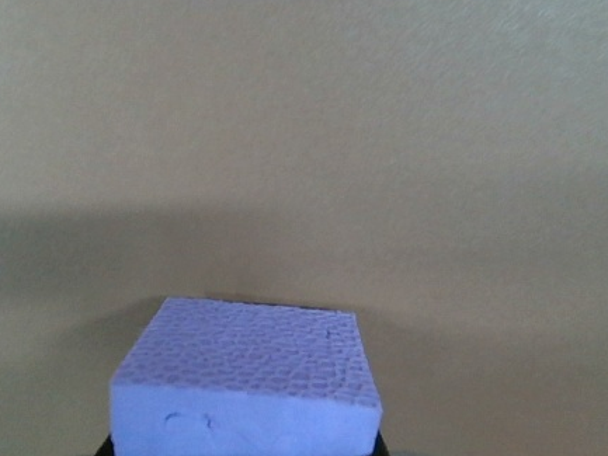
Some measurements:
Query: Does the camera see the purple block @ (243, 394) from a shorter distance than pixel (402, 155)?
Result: yes
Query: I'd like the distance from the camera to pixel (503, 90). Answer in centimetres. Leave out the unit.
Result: 16.9
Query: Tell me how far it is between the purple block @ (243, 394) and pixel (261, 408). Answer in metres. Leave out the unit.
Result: 0.005
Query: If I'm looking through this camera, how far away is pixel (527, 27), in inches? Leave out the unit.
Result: 6.5
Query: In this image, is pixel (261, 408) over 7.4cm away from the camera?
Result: yes
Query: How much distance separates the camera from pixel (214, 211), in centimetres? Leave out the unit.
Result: 17.8
